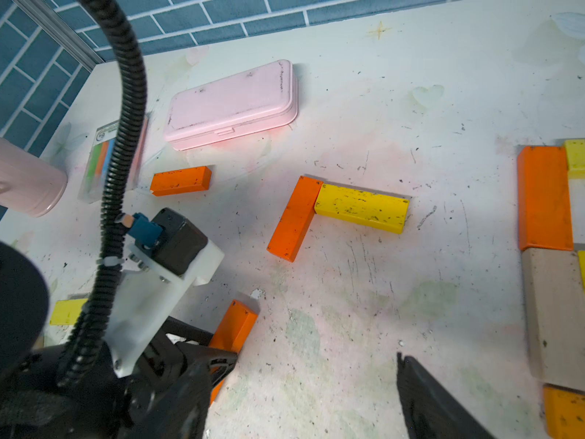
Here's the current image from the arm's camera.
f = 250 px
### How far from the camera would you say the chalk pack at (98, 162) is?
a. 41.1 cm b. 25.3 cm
a

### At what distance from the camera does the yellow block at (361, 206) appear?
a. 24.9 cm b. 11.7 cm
a

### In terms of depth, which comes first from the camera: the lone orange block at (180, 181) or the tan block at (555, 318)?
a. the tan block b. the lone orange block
a

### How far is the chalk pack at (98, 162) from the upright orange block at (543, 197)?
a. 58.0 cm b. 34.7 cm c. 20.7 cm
a

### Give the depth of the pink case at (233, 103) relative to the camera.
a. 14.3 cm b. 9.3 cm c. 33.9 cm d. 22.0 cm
c

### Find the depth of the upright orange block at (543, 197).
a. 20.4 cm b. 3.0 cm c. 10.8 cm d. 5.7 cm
a

